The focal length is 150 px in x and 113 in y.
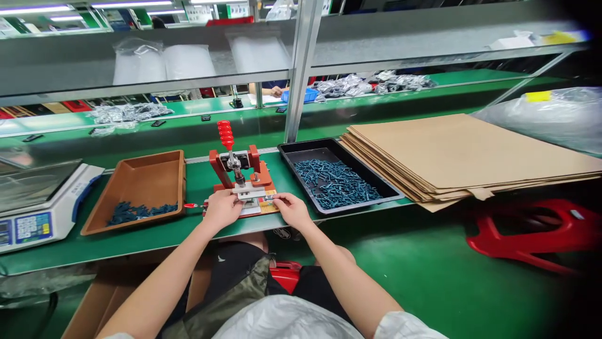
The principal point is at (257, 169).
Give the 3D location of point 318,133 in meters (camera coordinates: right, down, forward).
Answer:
(0.316, -0.246, 0.758)

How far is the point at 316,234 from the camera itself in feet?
1.13

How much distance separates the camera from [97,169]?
588 millimetres

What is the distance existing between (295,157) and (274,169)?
11.7cm

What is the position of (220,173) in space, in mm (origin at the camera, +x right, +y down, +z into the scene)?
(-92, 14, 374)

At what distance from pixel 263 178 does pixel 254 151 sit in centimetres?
9.6

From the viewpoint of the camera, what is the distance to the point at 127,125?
3.177 ft

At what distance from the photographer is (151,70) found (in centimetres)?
40.9

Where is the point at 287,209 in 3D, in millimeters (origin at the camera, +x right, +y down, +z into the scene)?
(80, 138, 381)

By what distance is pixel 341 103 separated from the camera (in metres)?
1.23

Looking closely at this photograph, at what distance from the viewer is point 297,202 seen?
1.271 ft

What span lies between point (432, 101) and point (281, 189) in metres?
1.36

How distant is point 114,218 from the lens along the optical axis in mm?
447

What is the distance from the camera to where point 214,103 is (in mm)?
3403

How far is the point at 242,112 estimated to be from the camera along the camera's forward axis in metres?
1.18

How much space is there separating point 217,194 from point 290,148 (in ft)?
1.45
